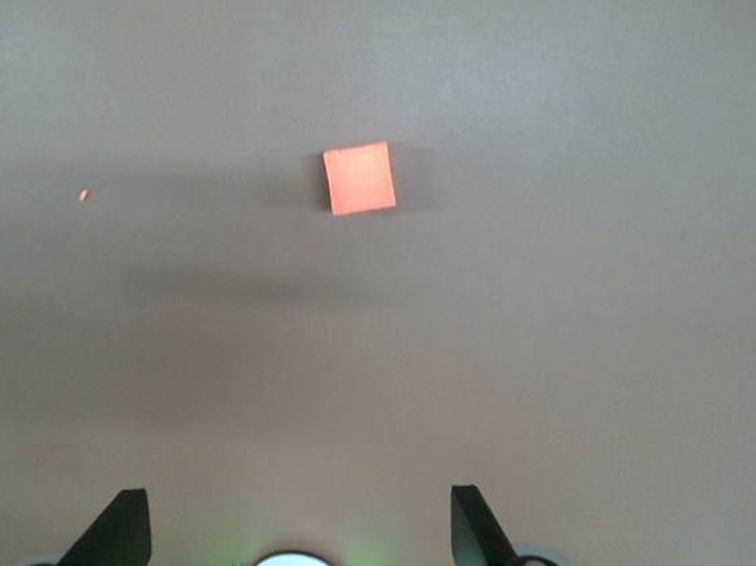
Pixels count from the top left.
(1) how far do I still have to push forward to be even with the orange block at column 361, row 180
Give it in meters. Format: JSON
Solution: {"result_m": 0.371}
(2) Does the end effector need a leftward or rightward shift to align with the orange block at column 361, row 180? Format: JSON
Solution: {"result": "right"}
